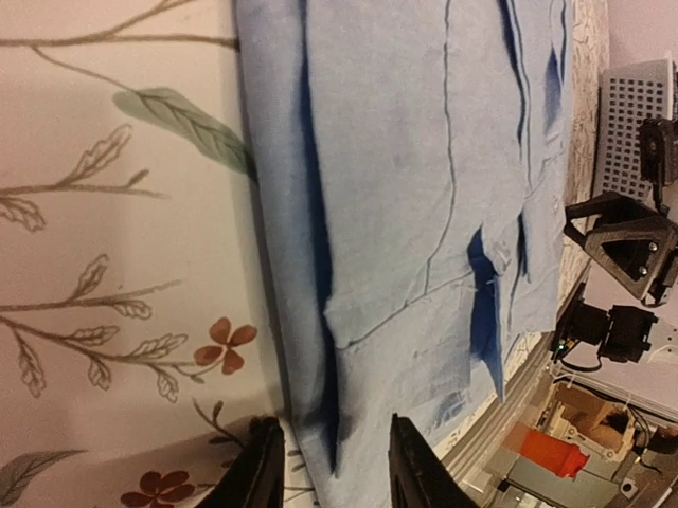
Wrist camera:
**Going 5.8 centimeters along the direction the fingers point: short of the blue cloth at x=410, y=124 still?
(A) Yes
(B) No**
B

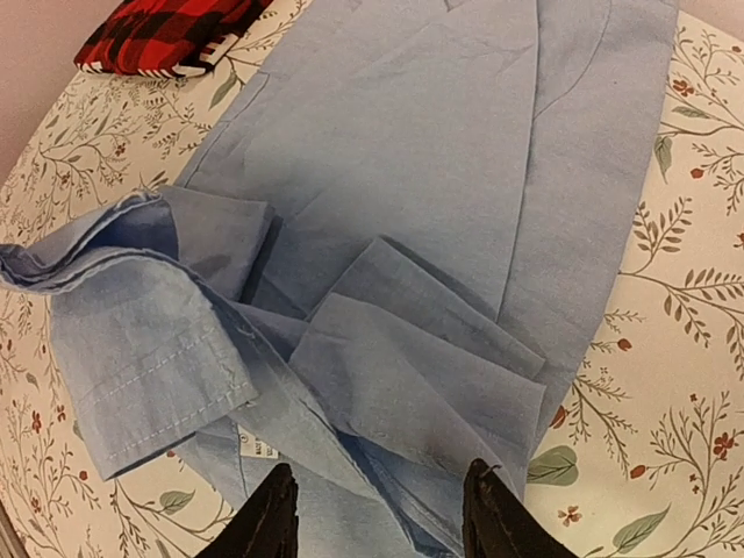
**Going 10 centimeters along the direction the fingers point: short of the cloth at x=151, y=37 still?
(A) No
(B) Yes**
B

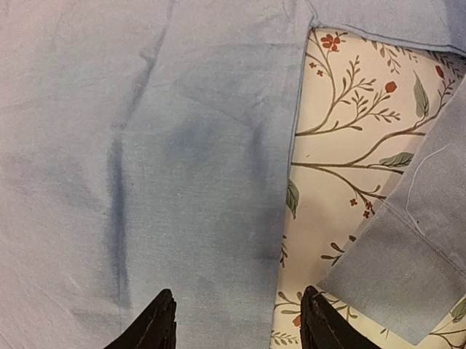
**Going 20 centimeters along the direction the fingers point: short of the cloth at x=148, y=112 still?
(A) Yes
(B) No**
B

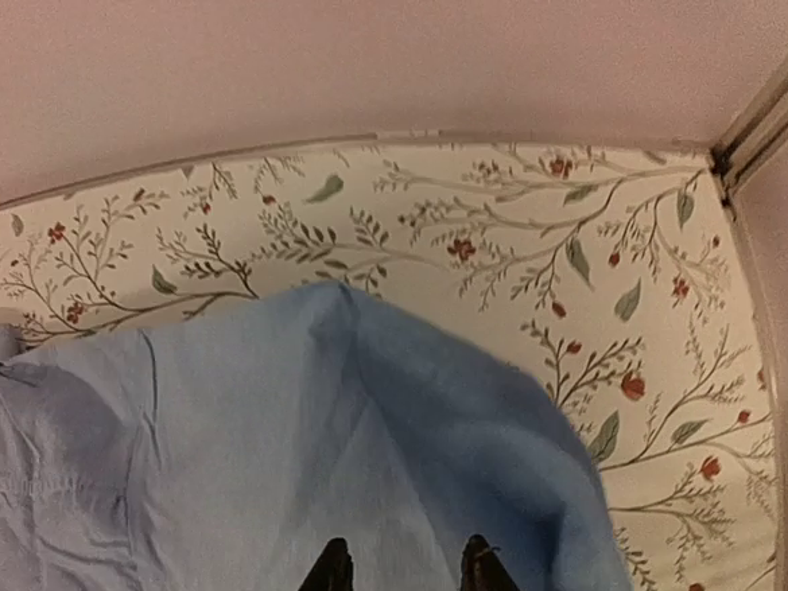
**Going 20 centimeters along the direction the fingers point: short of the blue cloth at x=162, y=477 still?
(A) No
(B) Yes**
A

